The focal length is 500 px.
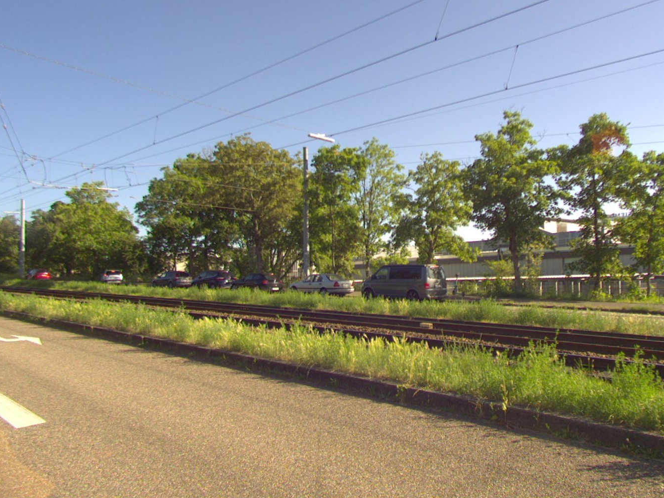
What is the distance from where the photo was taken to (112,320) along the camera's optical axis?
1207cm

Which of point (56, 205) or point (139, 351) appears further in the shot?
point (56, 205)

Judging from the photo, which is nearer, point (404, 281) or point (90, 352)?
point (90, 352)

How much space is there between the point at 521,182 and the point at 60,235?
72557 millimetres

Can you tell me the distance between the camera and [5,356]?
29.9ft

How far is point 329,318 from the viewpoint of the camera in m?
16.2

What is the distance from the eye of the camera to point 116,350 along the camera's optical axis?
9608 millimetres

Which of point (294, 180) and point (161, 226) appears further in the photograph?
point (161, 226)

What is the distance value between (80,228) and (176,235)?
1511 cm

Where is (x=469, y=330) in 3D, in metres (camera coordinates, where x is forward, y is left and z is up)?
(12.50, -3.56, -2.04)

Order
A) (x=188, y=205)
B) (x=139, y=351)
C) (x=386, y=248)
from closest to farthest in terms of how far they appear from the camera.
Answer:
(x=139, y=351) < (x=386, y=248) < (x=188, y=205)

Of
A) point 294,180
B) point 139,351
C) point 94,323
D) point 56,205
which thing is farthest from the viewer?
point 56,205

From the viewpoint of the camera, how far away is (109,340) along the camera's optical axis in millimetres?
11090

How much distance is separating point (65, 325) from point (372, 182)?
31.2 metres

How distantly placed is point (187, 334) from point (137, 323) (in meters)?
2.05

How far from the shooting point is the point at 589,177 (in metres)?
26.9

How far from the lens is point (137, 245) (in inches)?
2623

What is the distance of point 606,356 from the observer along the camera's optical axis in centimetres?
806

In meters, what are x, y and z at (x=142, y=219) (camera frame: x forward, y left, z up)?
(49.47, 18.00, 2.74)

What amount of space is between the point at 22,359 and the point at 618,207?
93.3ft

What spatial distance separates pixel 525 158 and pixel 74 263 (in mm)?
70809

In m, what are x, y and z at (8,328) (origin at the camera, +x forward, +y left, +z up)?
(13.74, 8.45, -2.05)

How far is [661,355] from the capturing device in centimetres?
816
